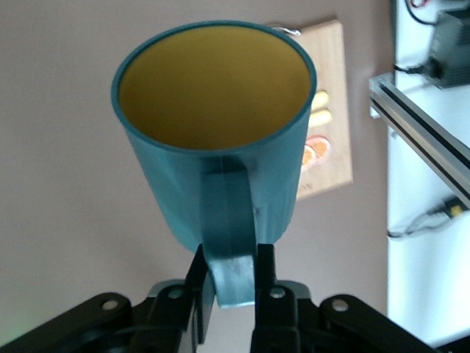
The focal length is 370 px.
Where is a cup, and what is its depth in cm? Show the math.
Location: (211, 98)
Endpoints: (184, 25), (282, 233)
Apparent size = sqrt((282 - 184)**2 + (233 - 25)**2) = 230 px
Actual size ~ 11.8 cm
Depth = focal length * actual size / apparent size = 370 * 11.8 / 230 = 19.0 cm
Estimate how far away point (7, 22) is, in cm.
45.0
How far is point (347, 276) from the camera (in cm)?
97.1
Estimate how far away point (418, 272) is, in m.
1.07
